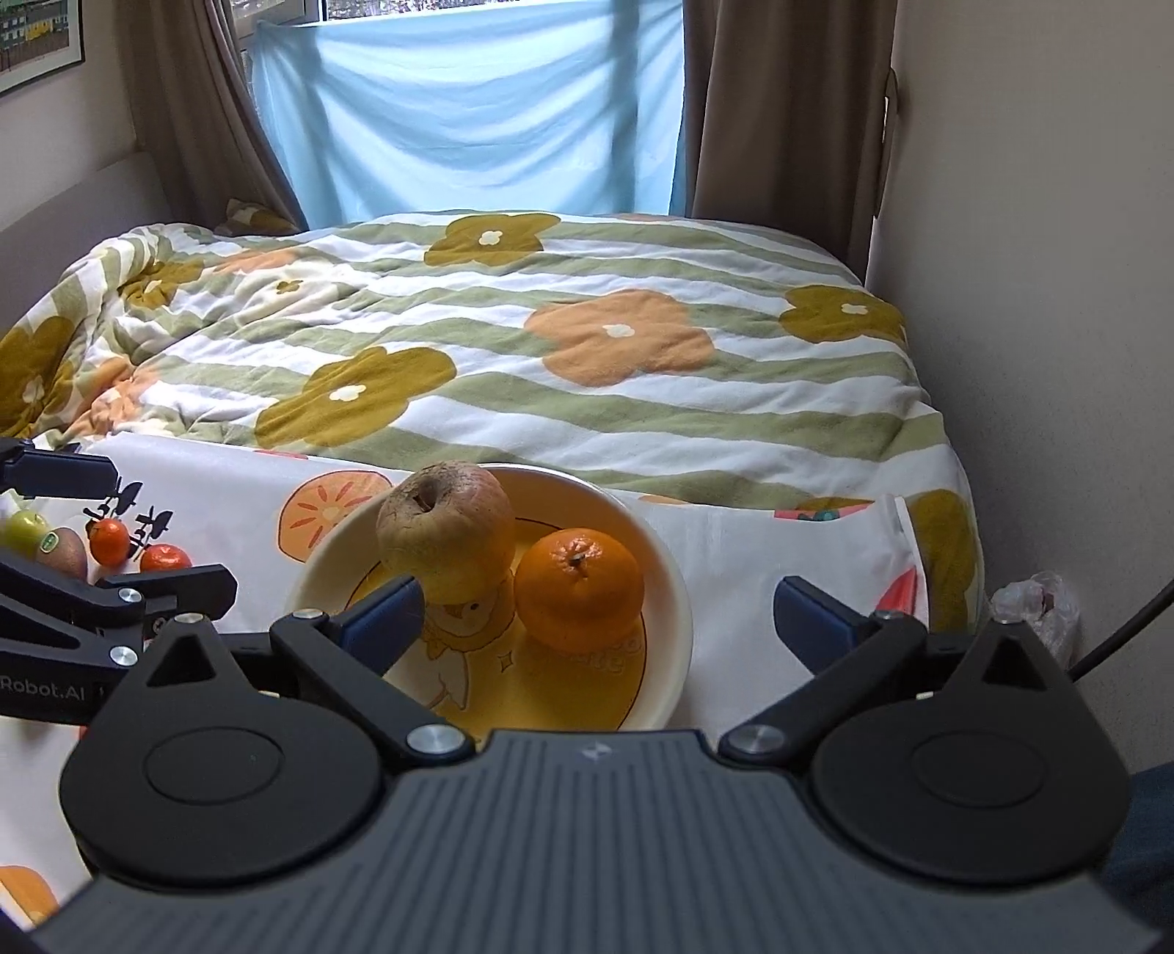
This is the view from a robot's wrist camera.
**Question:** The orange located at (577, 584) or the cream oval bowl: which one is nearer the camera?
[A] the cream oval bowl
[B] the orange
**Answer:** B

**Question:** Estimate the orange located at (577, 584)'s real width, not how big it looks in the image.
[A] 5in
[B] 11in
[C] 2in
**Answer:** C

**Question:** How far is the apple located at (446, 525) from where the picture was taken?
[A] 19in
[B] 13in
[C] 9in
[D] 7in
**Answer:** C

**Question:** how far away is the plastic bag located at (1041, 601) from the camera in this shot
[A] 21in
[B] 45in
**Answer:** A

